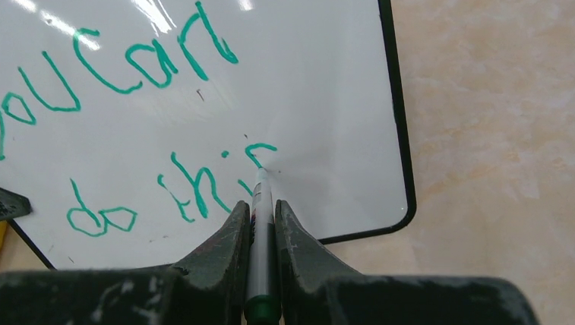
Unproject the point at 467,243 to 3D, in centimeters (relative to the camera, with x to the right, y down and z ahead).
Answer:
(12.9, 5.8, 24.0)

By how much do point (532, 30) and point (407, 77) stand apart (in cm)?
11.4

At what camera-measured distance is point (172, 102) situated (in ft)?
0.62

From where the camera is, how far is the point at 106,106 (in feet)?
0.63

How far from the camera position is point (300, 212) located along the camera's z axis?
22.5cm

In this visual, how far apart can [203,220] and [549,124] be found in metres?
0.27

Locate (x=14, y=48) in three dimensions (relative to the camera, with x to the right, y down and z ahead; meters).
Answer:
(-0.152, -0.064, 0.175)

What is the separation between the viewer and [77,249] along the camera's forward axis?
25.5 centimetres

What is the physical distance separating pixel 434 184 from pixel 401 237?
5.0 cm

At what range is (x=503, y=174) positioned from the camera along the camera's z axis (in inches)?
9.99

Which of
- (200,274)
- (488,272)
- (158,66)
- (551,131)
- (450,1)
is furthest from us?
(450,1)

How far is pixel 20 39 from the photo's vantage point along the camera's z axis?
6.80 inches

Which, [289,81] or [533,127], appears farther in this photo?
[533,127]

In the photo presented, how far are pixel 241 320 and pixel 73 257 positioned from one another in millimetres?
238

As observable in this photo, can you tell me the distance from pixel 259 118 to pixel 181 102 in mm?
46

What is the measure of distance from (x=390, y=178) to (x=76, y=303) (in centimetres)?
19.9

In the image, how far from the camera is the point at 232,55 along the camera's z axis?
0.18 metres

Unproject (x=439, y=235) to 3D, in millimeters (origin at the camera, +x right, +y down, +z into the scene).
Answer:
(112, 54, 246)

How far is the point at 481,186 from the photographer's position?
9.99 inches

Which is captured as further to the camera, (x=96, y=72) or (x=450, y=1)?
(x=450, y=1)

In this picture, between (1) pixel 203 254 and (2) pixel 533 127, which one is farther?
(2) pixel 533 127

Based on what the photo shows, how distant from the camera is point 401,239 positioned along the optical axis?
0.25 meters

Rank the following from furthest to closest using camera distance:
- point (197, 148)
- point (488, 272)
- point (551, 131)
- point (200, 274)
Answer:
point (551, 131), point (488, 272), point (197, 148), point (200, 274)
